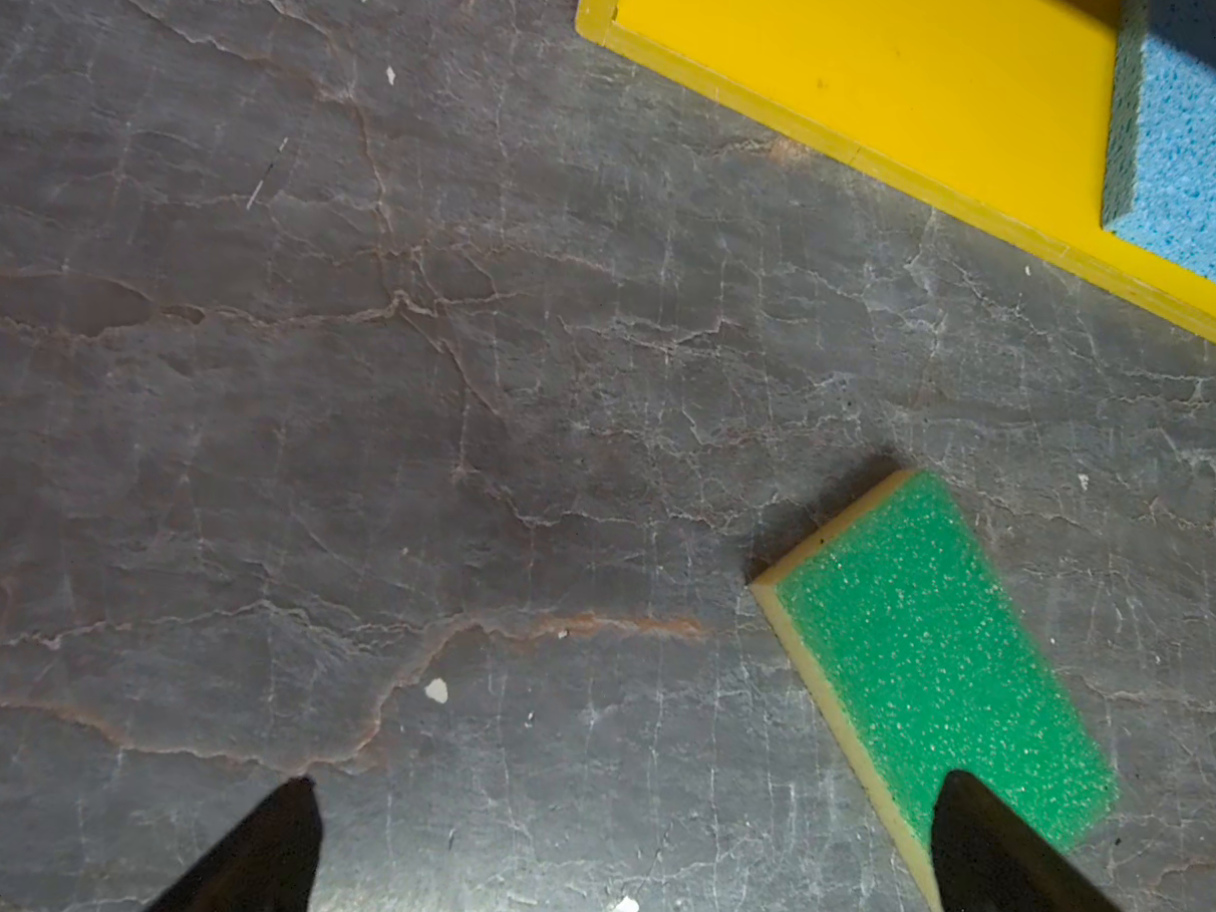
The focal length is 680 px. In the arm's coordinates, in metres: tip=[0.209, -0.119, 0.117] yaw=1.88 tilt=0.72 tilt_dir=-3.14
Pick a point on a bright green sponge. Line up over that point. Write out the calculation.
Bright green sponge: at (931, 654)
Spot straight below the gripper: (533, 692)
Gap right in the picture: about 0.120 m
Gap up in the picture: about 0.008 m
Picture right, in the arm's axes = (cos(yaw), sin(yaw)) = (cos(1.88), sin(1.88)) = (-0.304, 0.953)
Picture up, in the arm's axes = (-sin(yaw), cos(yaw)) = (-0.953, -0.304)
Move = gap right * picture right + gap up * picture up = 0.120 * (-0.304, 0.953) + 0.008 * (-0.953, -0.304) = (-0.044, 0.112) m
Goal = tip + move = (0.209, -0.119) + (-0.044, 0.112) = (0.165, -0.007) m
Distance to move = sqrt((-0.044)^2 + 0.112^2) = 0.120 m
Lined up already (within 0.02 m)? 0.120 >= 0.02, so no
